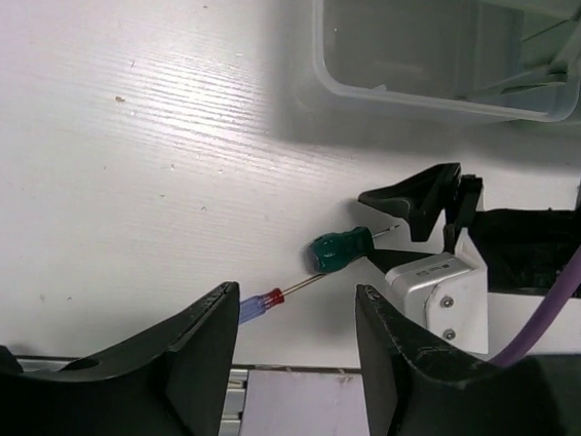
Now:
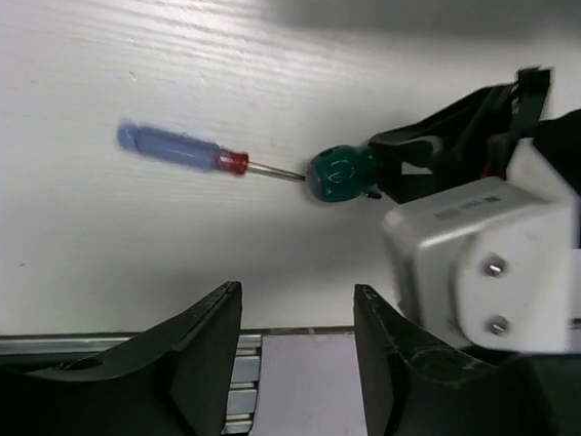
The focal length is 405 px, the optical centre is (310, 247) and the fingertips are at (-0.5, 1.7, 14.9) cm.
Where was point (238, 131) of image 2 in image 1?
[242, 208]
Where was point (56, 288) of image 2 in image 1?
[91, 320]
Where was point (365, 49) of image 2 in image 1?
[335, 158]
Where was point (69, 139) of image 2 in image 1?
[121, 207]
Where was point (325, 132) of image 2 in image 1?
[306, 213]
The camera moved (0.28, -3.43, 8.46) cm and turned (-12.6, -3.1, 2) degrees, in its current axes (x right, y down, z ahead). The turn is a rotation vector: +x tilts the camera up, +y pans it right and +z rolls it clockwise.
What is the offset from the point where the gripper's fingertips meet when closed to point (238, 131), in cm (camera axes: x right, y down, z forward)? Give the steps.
Match in image 1: (242, 208)
Lens distortion: small
With the camera's turn undone = (242, 208) rotated by (12.6, 3.1, -2) degrees = (259, 117)
Shift in x = 259 - 238 = 21 px
Pixels from centre = 259 - 310 = -51 px
Depth = (focal length × move right - pixels from centre × move ahead) / shift = (405 × 0.28 - (-51) × 8.46) / 21 = (113.4 - (-431.46)) / 21 = 544.86 / 21 = 25.9 cm
Right of the camera = (x - centre x) × depth / focal length = (238 - 310) × 25.9 / 405 = -4.6 cm
Down from the camera = (y - centre y) × depth / focal length = (131 - 247) × 25.9 / 405 = -7.4 cm
From the fingertips = (right, down, depth) - fingertips = (-4.6, -7.4, 25.9) - (-0.5, 1.7, 14.9) = (-4.1, -9.1, 11.0) cm
Would closing now pinch that exact spot? no
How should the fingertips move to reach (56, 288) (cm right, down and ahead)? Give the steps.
Match in image 1: (91, 320)
Lens distortion: small
With the camera's turn undone = (91, 320) rotated by (12.6, 3.1, -2) degrees = (123, 236)
Shift in x = 123 - 56 = 67 px
Pixels from centre = 123 - 310 = -187 px
Depth = (focal length × move right - pixels from centre × move ahead) / shift = (405 × 0.28 - (-187) × 8.46) / 67 = (113.4 - (-1582.02)) / 67 = 1695.42 / 67 = 25.3 cm
Right of the camera ≈ -16.1 cm
Down from the camera ≈ 2.6 cm
From the fingertips = (right, down, depth) - fingertips = (-16.1, 2.6, 25.3) - (-0.5, 1.7, 14.9) = (-15.6, 0.9, 10.4) cm
Would closing now pinch that exact spot? no
